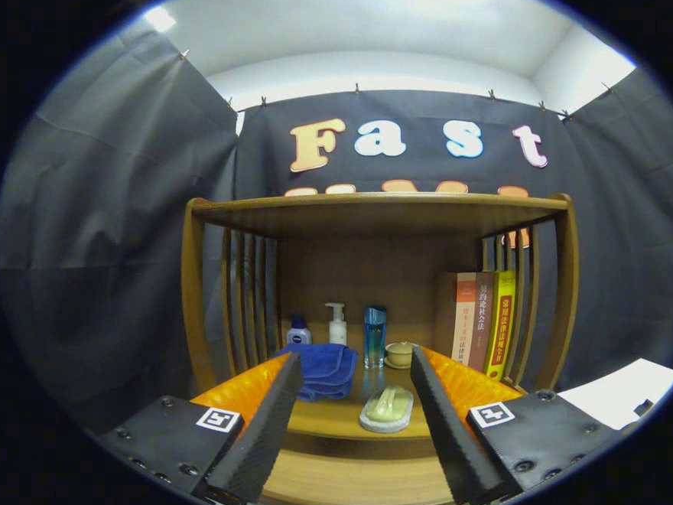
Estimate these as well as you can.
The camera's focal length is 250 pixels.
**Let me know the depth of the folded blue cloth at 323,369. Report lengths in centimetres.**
43.8cm

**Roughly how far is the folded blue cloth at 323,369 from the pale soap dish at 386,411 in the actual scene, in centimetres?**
17.0cm

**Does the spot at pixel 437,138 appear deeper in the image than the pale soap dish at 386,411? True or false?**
true

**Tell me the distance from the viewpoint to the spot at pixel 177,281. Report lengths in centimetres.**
79.7cm

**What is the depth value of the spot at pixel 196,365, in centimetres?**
31.1cm

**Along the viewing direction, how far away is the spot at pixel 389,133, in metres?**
1.017m

